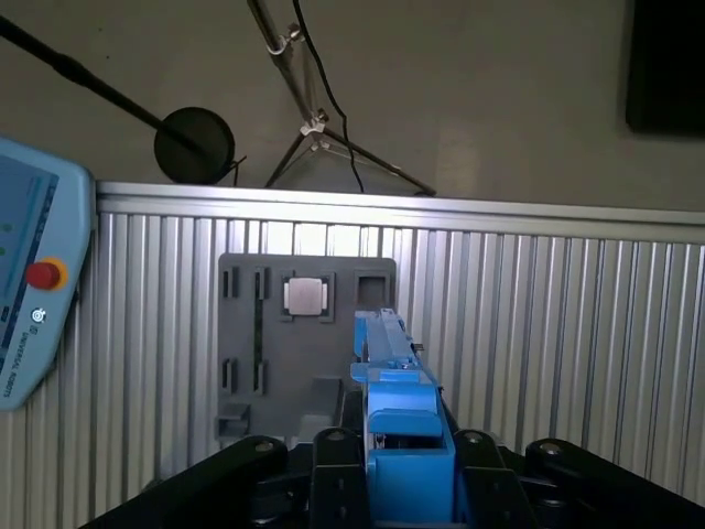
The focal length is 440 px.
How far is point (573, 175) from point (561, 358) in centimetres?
98.0

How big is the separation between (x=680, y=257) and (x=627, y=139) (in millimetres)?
991

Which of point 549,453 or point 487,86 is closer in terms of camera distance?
point 549,453

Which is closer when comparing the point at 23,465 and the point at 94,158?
the point at 23,465

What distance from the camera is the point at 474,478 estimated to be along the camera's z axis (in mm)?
92

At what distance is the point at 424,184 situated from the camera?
130.3 cm

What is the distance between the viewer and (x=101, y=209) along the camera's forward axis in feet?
1.682

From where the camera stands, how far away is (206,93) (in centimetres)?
129.8

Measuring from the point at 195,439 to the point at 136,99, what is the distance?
1.148 meters

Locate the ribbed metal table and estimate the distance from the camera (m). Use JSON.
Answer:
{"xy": [551, 310], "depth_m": 0.521}

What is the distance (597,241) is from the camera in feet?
1.694

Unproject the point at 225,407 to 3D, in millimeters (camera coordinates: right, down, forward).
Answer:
(-146, 158, 502)

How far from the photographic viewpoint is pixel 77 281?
517 mm

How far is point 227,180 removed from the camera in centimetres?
129.6

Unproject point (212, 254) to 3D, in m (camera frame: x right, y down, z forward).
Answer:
(-0.165, -0.020, 0.515)

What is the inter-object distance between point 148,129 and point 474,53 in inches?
39.71

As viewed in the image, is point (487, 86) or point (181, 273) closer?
point (181, 273)

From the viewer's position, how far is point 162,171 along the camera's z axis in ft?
4.045

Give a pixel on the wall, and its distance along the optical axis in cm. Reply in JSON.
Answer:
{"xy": [496, 89], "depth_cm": 131.4}
